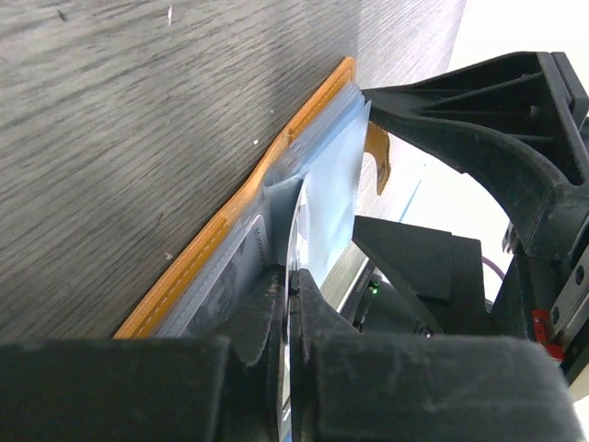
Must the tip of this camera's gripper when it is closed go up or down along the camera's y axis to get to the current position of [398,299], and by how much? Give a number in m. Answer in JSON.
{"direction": "down", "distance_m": 0.060}

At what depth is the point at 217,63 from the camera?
94 millimetres

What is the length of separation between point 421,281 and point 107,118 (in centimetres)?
17.0

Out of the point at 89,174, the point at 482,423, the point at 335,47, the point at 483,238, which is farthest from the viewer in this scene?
the point at 483,238

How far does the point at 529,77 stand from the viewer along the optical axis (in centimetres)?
14.9

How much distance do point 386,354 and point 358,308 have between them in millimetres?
373

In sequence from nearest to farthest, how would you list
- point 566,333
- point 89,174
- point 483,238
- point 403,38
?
point 89,174 → point 566,333 → point 403,38 → point 483,238

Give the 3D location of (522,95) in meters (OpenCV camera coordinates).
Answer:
(0.088, -0.048, 0.153)

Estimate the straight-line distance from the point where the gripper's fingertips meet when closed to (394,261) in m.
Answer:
0.085

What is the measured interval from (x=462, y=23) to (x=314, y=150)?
0.453 m

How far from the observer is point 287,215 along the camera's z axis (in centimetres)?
13.7

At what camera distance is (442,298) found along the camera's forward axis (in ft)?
0.634

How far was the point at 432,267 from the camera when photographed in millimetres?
208

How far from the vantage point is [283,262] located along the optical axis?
14.5 centimetres

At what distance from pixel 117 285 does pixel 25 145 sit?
1.53 inches

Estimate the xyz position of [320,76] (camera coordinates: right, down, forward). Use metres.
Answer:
(0.010, -0.055, 0.152)

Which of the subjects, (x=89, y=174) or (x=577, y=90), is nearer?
(x=89, y=174)

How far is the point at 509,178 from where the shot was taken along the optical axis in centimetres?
11.7

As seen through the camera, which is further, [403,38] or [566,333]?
[403,38]

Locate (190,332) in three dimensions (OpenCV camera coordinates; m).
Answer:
(-0.028, 0.030, 0.105)

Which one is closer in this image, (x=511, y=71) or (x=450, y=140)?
(x=450, y=140)

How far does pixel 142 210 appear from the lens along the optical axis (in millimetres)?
88

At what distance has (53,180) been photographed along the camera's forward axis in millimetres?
66

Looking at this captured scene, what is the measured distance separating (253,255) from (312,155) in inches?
1.59

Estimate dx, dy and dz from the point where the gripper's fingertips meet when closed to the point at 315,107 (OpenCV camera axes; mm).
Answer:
(12, -62, 1)

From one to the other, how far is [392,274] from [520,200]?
0.103m

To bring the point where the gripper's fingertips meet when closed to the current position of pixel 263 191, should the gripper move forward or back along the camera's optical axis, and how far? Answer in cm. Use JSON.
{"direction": "back", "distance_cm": 1.9}
